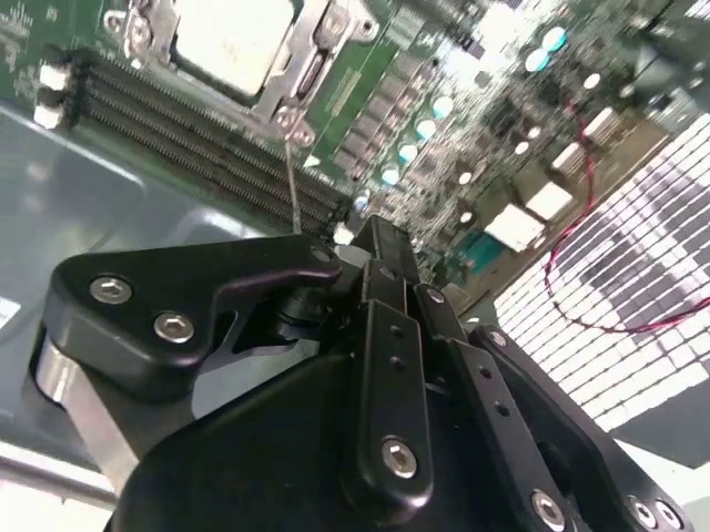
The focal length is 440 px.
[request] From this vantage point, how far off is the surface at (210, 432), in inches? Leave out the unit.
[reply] 2.4
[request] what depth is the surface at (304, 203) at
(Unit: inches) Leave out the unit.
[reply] 9.3
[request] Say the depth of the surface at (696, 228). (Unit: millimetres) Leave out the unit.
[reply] 138
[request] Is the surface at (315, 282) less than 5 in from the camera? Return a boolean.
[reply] True
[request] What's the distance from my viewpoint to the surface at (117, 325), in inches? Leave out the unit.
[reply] 2.6
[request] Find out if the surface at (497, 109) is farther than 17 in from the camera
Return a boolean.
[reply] False
